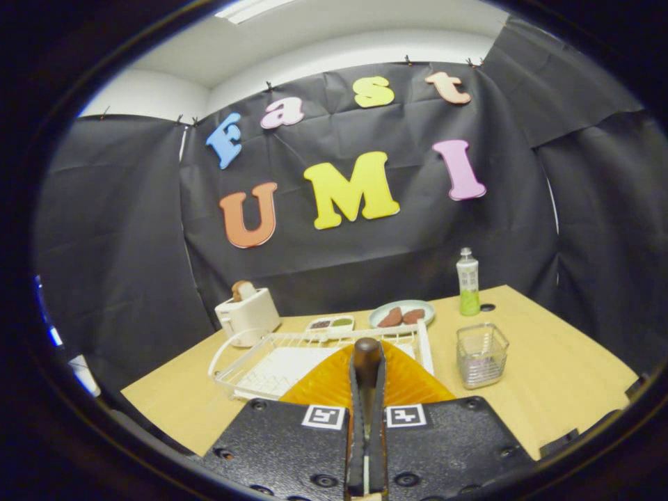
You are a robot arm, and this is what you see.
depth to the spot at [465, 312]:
535 mm
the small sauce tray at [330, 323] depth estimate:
704 mm
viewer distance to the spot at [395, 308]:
699 mm
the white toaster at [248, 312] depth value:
616 mm
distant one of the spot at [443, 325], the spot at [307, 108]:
the spot at [307, 108]
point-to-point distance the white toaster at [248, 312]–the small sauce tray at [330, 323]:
269 mm
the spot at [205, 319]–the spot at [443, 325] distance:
1122 mm
